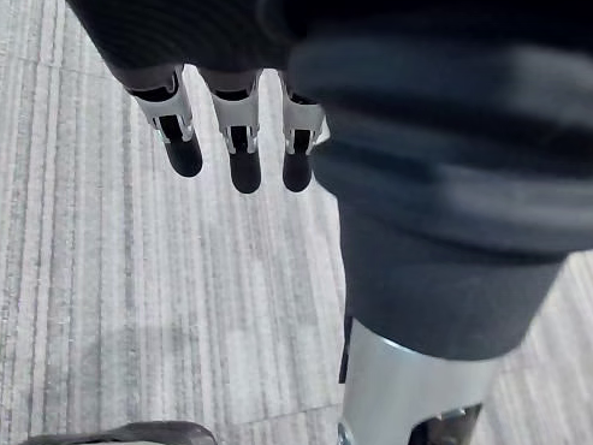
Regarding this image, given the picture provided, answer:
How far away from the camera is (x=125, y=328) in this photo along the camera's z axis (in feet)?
1.307

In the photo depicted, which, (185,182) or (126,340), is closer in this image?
(126,340)

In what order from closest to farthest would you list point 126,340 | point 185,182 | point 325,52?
1. point 325,52
2. point 126,340
3. point 185,182

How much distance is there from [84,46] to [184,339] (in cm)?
40.5

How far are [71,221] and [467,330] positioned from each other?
0.450 meters

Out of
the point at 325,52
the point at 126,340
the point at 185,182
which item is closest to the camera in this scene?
the point at 325,52

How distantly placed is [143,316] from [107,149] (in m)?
0.210

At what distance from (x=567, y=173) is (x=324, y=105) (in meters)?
0.039

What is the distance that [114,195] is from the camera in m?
0.446

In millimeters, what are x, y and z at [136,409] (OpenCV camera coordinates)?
(-163, 191, 376)

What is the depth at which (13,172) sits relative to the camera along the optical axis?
40.7 centimetres

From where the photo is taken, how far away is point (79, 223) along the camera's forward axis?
41.8 cm

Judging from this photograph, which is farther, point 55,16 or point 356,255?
point 55,16

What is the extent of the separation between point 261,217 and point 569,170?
485 mm

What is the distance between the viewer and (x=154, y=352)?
1.320ft

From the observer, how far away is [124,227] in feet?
1.433

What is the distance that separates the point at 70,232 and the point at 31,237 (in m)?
0.033

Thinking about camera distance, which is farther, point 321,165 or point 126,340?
point 126,340

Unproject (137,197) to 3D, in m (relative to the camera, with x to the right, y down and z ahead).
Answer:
(-0.194, -0.030, 0.457)

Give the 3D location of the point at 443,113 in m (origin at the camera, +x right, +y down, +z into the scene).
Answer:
(0.020, -0.015, 0.050)

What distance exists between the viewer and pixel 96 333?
1.262 feet

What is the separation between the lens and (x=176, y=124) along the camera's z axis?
0.136 metres

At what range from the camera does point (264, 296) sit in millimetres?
484
